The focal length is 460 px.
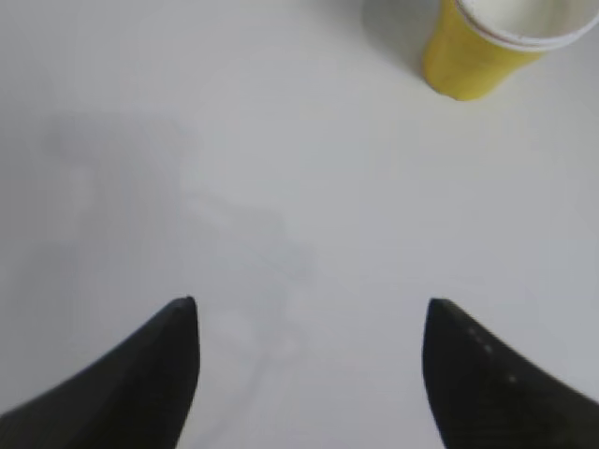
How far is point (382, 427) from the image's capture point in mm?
231

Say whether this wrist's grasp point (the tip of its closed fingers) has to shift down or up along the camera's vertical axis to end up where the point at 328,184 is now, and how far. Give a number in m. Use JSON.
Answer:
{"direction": "up", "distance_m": 0.049}

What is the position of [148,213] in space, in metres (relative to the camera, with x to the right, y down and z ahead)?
(-0.081, 0.003, 0.247)

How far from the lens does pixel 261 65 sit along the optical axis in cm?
26.4

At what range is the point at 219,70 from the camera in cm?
26.3

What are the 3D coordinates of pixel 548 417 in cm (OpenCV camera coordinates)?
(3.7, 3.1, 6.9)

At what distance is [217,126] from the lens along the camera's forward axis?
25.7 cm

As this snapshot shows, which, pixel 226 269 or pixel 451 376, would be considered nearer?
pixel 451 376

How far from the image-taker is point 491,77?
230 millimetres

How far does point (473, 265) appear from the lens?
0.809 feet

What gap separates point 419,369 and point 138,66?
22.4 cm

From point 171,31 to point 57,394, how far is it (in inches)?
9.24

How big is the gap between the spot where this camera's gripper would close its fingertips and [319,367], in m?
0.125

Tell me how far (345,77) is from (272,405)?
18.2 centimetres

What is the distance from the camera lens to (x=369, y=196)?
0.252m

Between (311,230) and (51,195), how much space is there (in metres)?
0.140

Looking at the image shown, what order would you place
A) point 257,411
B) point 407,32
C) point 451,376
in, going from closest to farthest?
1. point 451,376
2. point 257,411
3. point 407,32

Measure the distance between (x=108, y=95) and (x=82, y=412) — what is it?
22.4 cm

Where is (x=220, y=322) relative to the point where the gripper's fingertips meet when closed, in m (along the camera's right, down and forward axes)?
(-0.044, 0.023, 0.119)

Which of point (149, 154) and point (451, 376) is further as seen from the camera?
point (149, 154)

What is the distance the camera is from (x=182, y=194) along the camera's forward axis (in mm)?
250

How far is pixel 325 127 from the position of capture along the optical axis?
0.258 m

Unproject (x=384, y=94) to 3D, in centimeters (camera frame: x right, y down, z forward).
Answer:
(4.8, -6.6, 26.3)

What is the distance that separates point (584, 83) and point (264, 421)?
0.844ft

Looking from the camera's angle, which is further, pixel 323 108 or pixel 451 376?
pixel 323 108

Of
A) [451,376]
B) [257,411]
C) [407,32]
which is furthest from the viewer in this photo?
[407,32]

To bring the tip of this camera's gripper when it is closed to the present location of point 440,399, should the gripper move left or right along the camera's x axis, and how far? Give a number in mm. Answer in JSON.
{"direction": "right", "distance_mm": 30}
